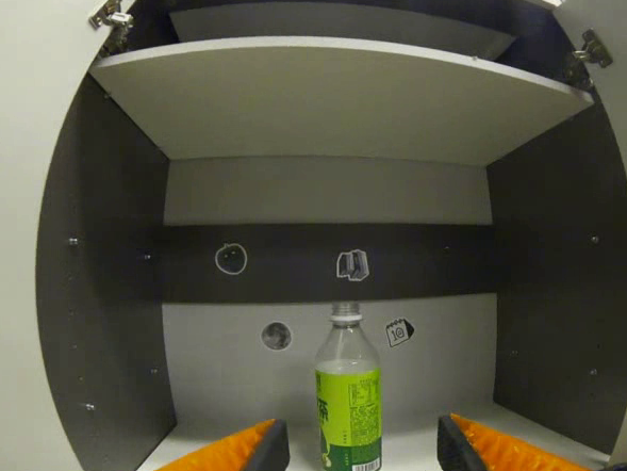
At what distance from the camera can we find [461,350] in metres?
0.451

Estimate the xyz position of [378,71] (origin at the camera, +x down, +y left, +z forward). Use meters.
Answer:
(-0.175, -0.055, 0.282)

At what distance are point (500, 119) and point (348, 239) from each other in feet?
0.888

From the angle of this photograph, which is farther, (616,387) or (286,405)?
(286,405)

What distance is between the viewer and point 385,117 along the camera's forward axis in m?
0.374

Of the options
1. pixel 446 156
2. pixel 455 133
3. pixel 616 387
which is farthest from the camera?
pixel 446 156

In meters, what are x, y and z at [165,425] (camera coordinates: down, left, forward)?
(0.285, 0.214, 0.367)

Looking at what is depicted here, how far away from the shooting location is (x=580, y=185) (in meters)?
0.292

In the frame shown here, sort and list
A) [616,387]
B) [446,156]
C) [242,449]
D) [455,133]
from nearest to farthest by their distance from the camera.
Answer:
[242,449], [616,387], [455,133], [446,156]

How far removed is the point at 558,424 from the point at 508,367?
142 millimetres

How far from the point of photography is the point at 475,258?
473 millimetres

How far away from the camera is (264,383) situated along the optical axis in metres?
0.427

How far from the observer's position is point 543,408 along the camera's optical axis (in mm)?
314

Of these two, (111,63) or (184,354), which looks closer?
(111,63)

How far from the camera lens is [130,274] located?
1.152 ft

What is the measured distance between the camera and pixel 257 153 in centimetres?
48.0

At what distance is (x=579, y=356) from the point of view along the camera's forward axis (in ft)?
0.893

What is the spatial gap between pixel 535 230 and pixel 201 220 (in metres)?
0.457

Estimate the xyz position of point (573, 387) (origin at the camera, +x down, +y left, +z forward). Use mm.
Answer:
(196, -296, 271)

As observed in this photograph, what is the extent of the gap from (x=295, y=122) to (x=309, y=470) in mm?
461

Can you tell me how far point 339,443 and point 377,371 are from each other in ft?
0.299

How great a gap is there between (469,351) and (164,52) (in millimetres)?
575
